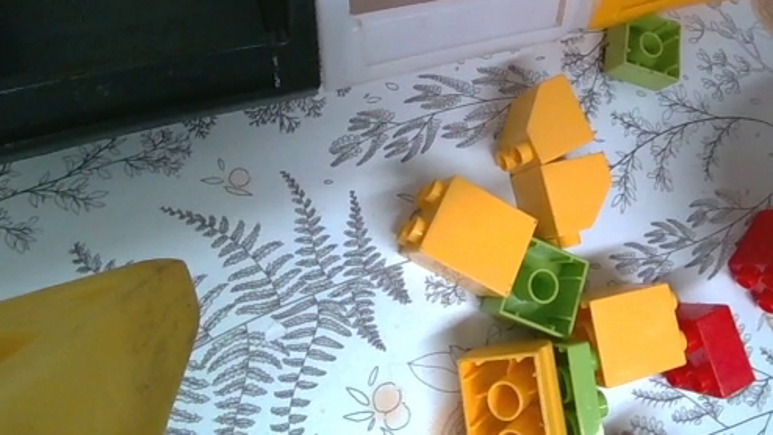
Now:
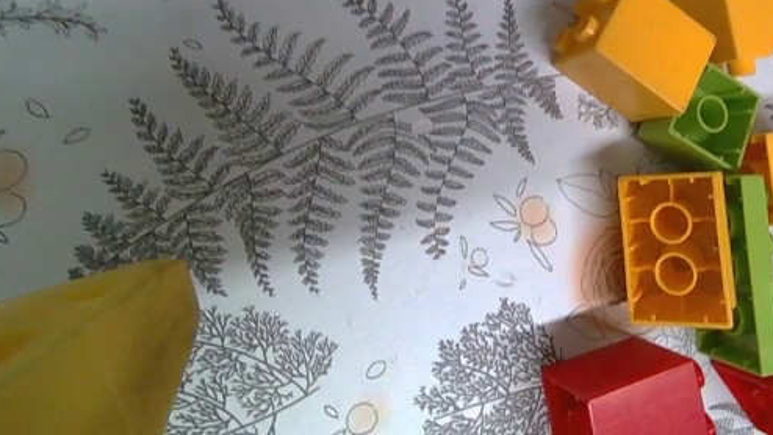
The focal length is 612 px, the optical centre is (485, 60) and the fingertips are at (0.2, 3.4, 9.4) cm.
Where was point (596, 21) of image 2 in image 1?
[423, 221]
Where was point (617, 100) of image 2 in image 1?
[460, 280]
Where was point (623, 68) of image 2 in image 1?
[448, 265]
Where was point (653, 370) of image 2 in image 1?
out of view
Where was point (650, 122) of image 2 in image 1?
[490, 299]
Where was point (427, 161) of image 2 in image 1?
[281, 366]
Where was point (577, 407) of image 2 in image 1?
out of view
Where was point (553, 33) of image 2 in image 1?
[398, 223]
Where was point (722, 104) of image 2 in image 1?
[552, 274]
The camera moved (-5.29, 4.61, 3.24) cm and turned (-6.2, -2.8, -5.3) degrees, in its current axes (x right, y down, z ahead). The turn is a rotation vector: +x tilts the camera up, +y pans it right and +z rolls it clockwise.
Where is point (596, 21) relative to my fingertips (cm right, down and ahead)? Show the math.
Same point in image 1: (423, 221)
Lens distortion: small
With the camera's turn undone = (423, 221) rotated by (6.2, 2.8, 5.3) degrees = (443, 147)
Disparity in x = 443 - 596 = -153 px
Pixels from centre = 443 - 485 = -42 px
Depth = (focal length * move right - pixels from centre * move ahead) / disparity = (612 * (-5.29) - (-42) * 3.24) / (-153) = (-3237.48 - (-136.08)) / (-153) = -3101.4 / (-153) = 20.3 cm
Right of the camera = (x - centre x) * depth / focal length = (596 - 485) * 20.3 / 612 = 3.7 cm
Down from the camera = (y - centre y) * depth / focal length = (21 - 60) * 20.3 / 612 = -1.3 cm
From the fingertips = (right, down, depth) - fingertips = (3.7, -1.3, 20.3) - (0.2, 3.4, 9.4) = (3.5, -4.7, 10.9) cm
Between the fingers? no
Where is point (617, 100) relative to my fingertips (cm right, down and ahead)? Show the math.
Same point in image 1: (460, 280)
Lens distortion: small
With the camera's turn undone = (460, 280) rotated by (6.2, 2.8, 5.3) degrees = (474, 206)
Disparity in x = 474 - 617 = -143 px
Pixels from centre = 474 - 485 = -11 px
Depth = (focal length * move right - pixels from centre * move ahead) / disparity = (612 * (-5.29) - (-11) * 3.24) / (-143) = (-3237.48 - (-35.64)) / (-143) = -3201.84 / (-143) = 22.4 cm
Right of the camera = (x - centre x) * depth / focal length = (617 - 485) * 22.4 / 612 = 4.8 cm
Down from the camera = (y - centre y) * depth / focal length = (100 - 60) * 22.4 / 612 = 1.5 cm
From the fingertips = (right, down, depth) - fingertips = (4.8, 1.5, 22.4) - (0.2, 3.4, 9.4) = (4.6, -1.9, 13.0) cm
Between the fingers? no
